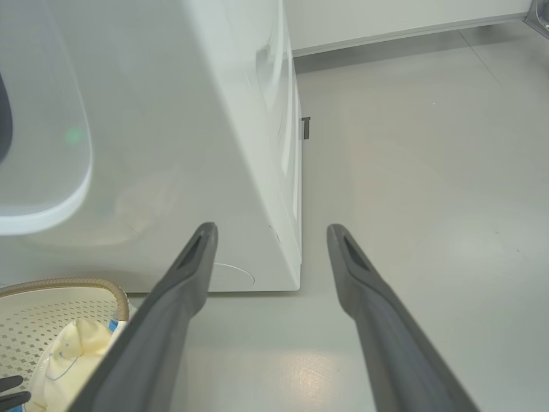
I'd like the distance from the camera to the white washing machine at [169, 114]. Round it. 16 cm.
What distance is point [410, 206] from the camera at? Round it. 47 cm.
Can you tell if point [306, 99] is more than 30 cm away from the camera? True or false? True.
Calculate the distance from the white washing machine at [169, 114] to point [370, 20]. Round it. 68 cm.
